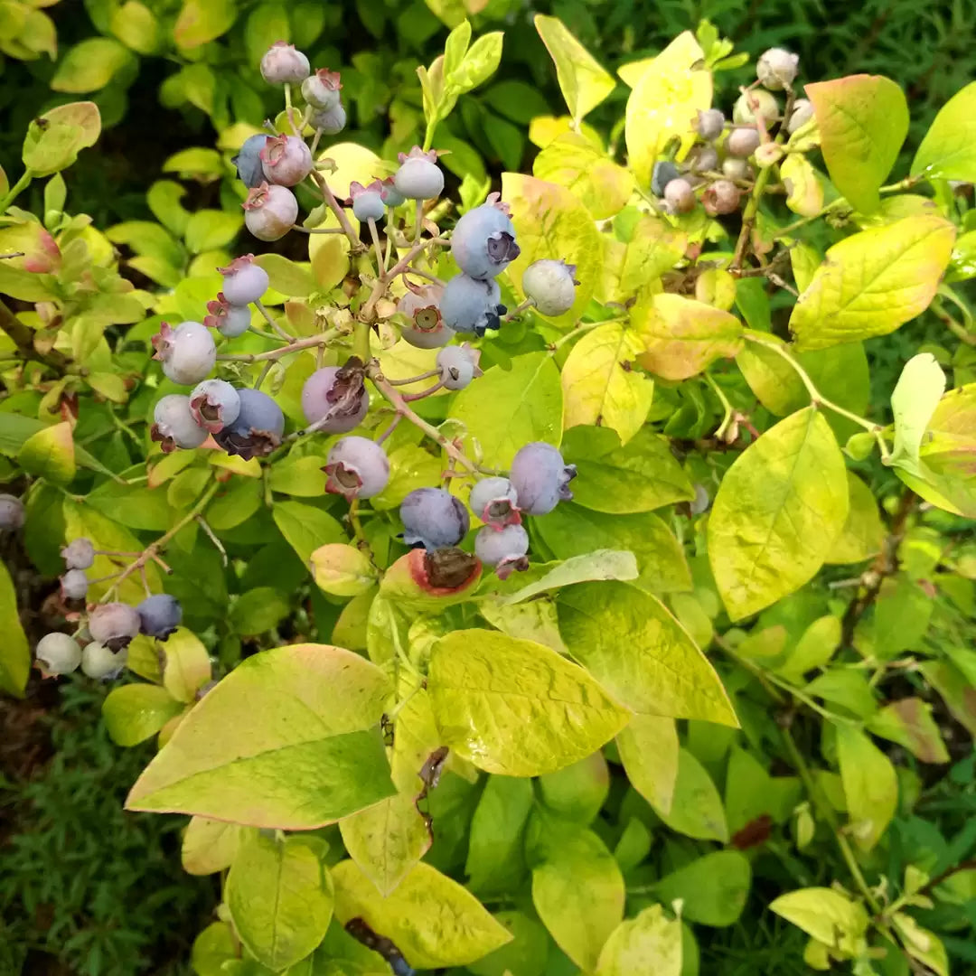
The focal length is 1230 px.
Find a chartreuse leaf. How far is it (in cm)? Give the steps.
Location: (277, 744)
Endpoints: (126, 801), (385, 703)
Size in pixels = sqrt((385 - 126)^2 + (801 - 703)^2) = 277 px
Physical size ≈ 4.5 cm
Depth = focal length * physical size / size in pixels = 1230 * 4.5 / 277 = 20.0 cm
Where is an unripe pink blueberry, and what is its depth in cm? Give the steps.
Location: (270, 211)
Endpoints: (260, 240), (278, 185)
Size in pixels = sqrt((278 - 260)^2 + (240 - 185)^2) = 58 px
Physical size ≈ 1.0 cm
Depth = focal length * physical size / size in pixels = 1230 * 1.0 / 58 = 21.2 cm
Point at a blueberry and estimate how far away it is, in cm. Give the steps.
Location: (540, 477)
Endpoints: (536, 441), (545, 513)
Size in pixels = sqrt((545 - 536)^2 + (513 - 441)^2) = 73 px
Physical size ≈ 1.3 cm
Depth = focal length * physical size / size in pixels = 1230 * 1.3 / 73 = 21.9 cm
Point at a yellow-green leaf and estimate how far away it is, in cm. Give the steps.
Location: (778, 512)
Endpoints: (733, 618), (819, 413)
Size in pixels = sqrt((819 - 733)^2 + (618 - 413)^2) = 222 px
Physical size ≈ 4.3 cm
Depth = focal length * physical size / size in pixels = 1230 * 4.3 / 222 = 23.8 cm
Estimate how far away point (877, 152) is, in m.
0.243
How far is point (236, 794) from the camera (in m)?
0.191
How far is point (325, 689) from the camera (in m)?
0.209
